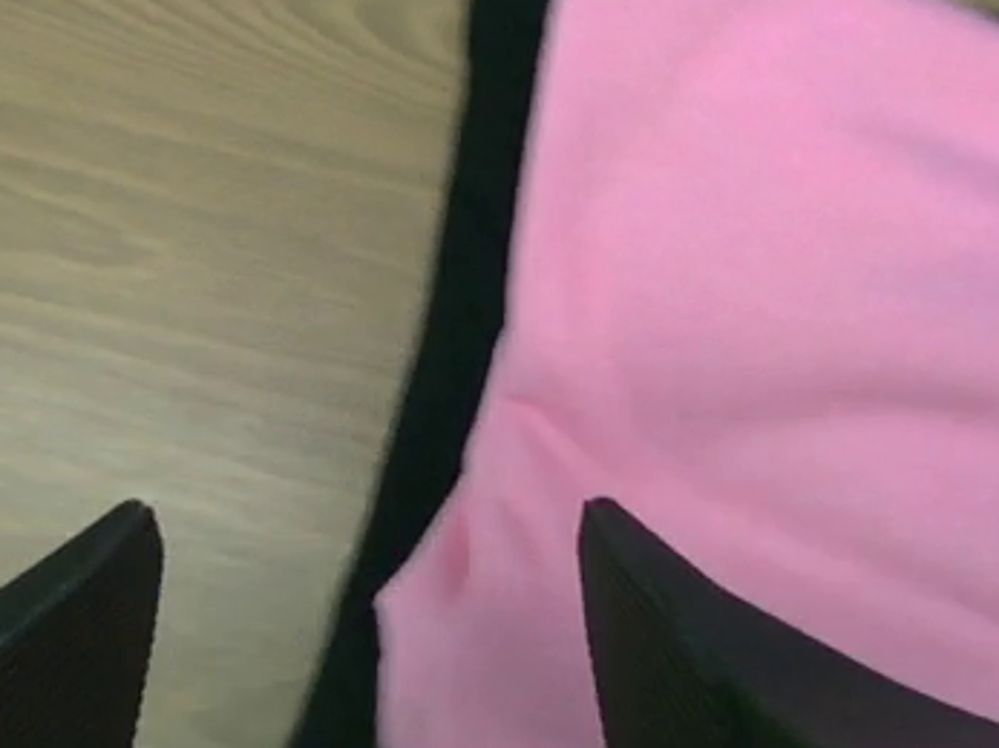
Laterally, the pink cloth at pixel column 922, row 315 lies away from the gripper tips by 9.7 cm right.
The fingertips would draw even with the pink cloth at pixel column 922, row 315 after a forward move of 5.6 cm.
